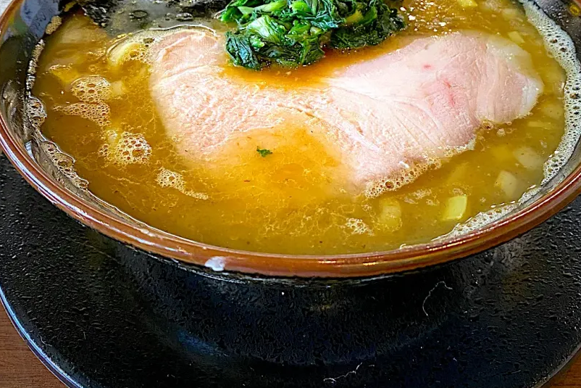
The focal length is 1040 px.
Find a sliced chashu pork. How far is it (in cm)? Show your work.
Pixel: (341, 102)
Opposite edges: (158, 108), (536, 97)
Span in pixels = √((536 - 158)² + (108 - 97)²) = 378 px
Actual span ≈ 14.3 cm
Depth = focal length · actual span / span in pixels = 1040 · 14.3 / 378 = 39.3 cm
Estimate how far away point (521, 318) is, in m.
0.339
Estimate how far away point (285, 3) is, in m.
0.418
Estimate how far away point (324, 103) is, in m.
0.390
